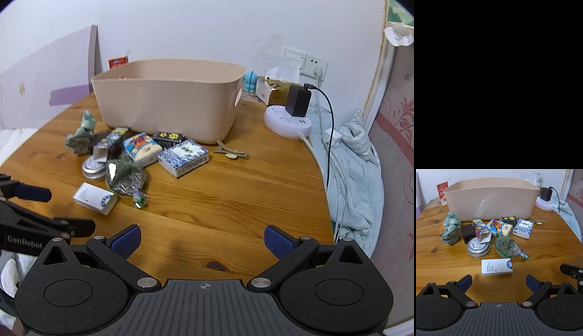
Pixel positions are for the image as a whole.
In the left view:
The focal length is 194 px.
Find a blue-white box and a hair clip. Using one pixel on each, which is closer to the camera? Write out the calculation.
Blue-white box: at (183, 157), depth: about 27.3 cm
Hair clip: at (231, 152), depth: about 31.3 cm
Comparison: 27.3 < 31.3
Answer: blue-white box
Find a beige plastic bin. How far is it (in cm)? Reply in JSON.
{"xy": [168, 103], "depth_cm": 28.1}
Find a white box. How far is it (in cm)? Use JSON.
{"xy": [95, 197], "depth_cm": 22.3}
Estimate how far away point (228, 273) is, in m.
0.179
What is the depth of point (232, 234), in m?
0.213
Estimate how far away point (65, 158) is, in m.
0.304
